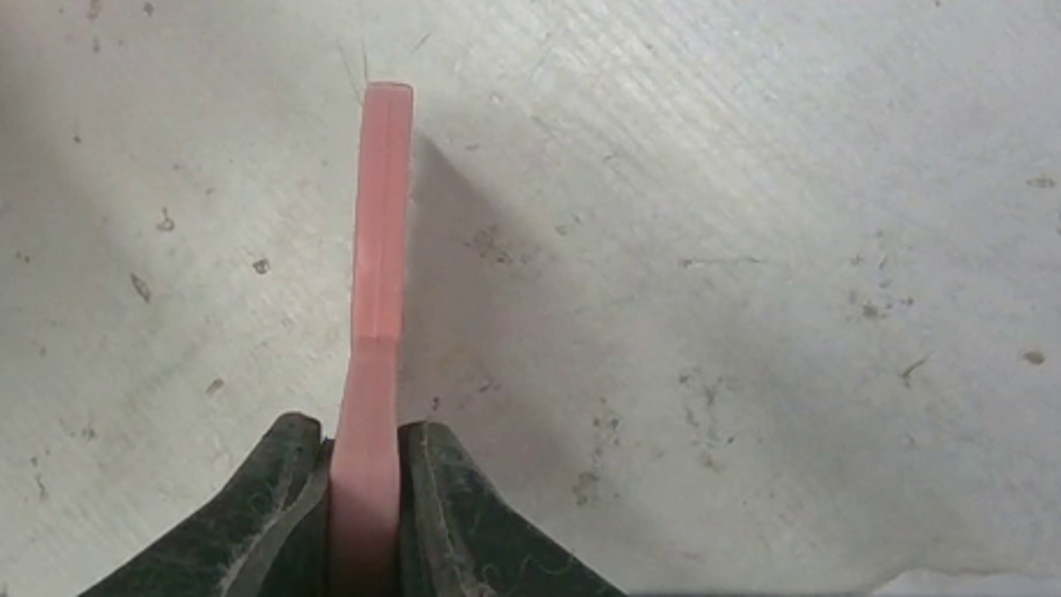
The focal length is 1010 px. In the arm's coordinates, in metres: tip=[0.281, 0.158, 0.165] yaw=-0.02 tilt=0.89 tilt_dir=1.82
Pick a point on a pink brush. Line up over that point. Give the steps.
Pink brush: pixel (388, 254)
Spot straight below the gripper: (534, 366)
Gap right in the picture: about -0.008 m
Gap up in the picture: about 0.029 m
Picture right, in the arm's axes = (cos(yaw), sin(yaw)) = (cos(-0.02), sin(-0.02)) = (1.000, -0.020)
Picture up, in the arm's axes = (-sin(yaw), cos(yaw)) = (0.020, 1.000)
Move = gap right * picture right + gap up * picture up = -0.008 * (1.000, -0.020) + 0.029 * (0.020, 1.000) = (-0.007, 0.029) m
Target = tip + move = (0.281, 0.158) + (-0.007, 0.029) = (0.274, 0.187) m
Length of the move = sqrt((-0.007)^2 + 0.029^2) = 0.030 m
Lined up already (within 0.02 m)? 0.030 >= 0.02, so no
